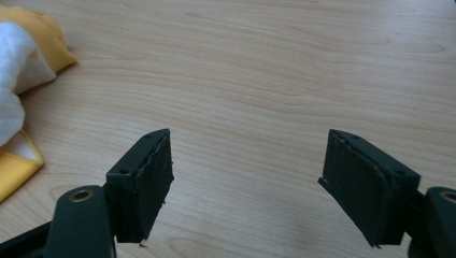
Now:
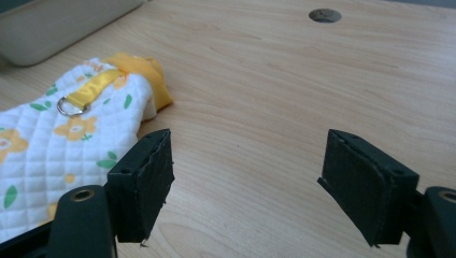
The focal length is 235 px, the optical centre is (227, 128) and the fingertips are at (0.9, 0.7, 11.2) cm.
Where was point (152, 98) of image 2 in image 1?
[37, 51]
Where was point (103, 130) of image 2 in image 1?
out of view
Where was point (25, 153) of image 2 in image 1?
out of view
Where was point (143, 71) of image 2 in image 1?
[23, 23]
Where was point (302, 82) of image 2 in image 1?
[224, 26]
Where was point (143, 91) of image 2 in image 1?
[16, 40]
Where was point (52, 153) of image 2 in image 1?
out of view
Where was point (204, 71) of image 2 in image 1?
[116, 28]
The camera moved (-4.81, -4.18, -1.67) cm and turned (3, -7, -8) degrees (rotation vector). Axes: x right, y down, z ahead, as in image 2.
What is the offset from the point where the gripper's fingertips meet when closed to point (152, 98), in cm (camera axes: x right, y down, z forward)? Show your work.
In image 1: (37, 51)
Lens distortion: small
Without the rotation = (37, 51) rotated by (-3, 7, 8) degrees = (93, 49)
Disparity in x = 93 − 152 = -59 px
Pixels from centre = 93 − 227 = -134 px
Depth = (focal length × move right − pixels from centre × move ahead) ÷ disparity = (235 × (-4.81) − (-134) × (-1.67)) ÷ (-59) = (-1130.35 − 223.78) ÷ (-59) = -1354.13 ÷ (-59) = 23.0 cm
Right of the camera = (x − centre x) × depth ÷ focal length = (152 − 227) × 23.0 ÷ 235 = -7.3 cm
Down from the camera = (y − centre y) × depth ÷ focal length = (98 − 128) × 23.0 ÷ 235 = -2.9 cm
Offset = (right, down, depth) − fingertips = (-7.3, -2.9, 23.0) − (0.9, 0.7, 11.2) = (-8.2, -3.6, 11.8) cm
Would the fingertips close on that exact spot? no
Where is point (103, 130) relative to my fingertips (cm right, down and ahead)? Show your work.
In image 1: out of view, so can't triangulate
Depth by eye ≈ 18.8 cm
Right of the camera = (x − centre x) × depth ÷ focal length = (103 − 227) × 18.8 ÷ 235 = -9.9 cm
Down from the camera = (y − centre y) × depth ÷ focal length = (130 − 128) × 18.8 ÷ 235 = 0.2 cm
Offset = (right, down, depth) − fingertips = (-9.9, 0.2, 18.8) − (0.9, 0.7, 11.2) = (-10.8, -0.5, 7.6) cm
Would the fingertips close on that exact spot? no
